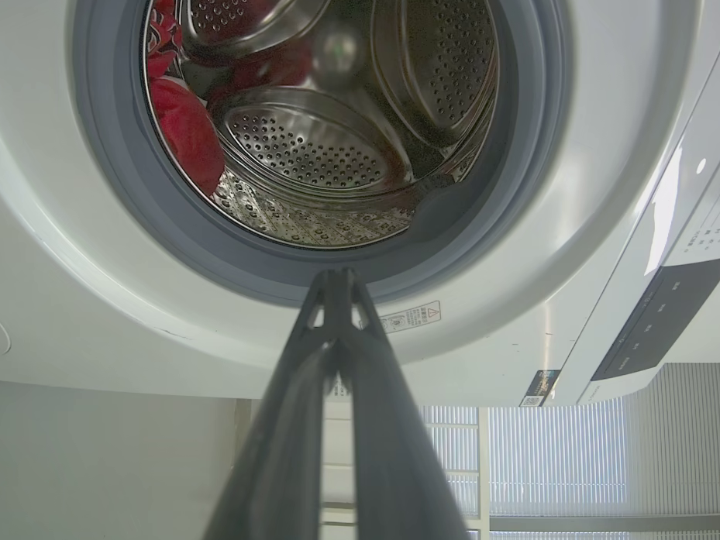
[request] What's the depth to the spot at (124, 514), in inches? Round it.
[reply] 32
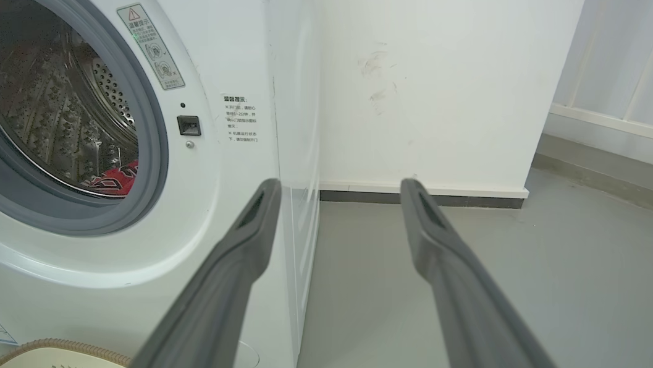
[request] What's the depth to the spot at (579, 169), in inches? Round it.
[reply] 45
